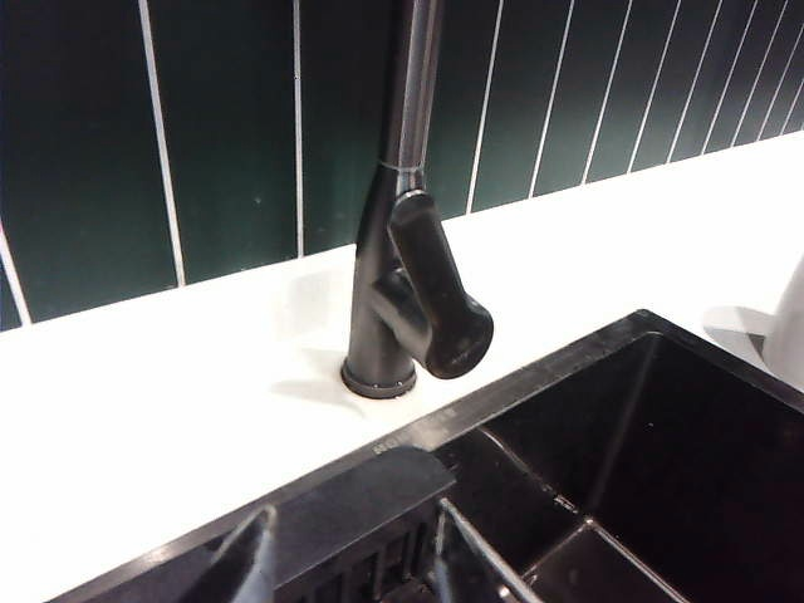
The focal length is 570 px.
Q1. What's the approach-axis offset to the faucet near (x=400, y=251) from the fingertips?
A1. around 15.4 centimetres

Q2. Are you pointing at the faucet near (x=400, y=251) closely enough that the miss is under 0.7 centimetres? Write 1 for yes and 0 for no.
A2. 0

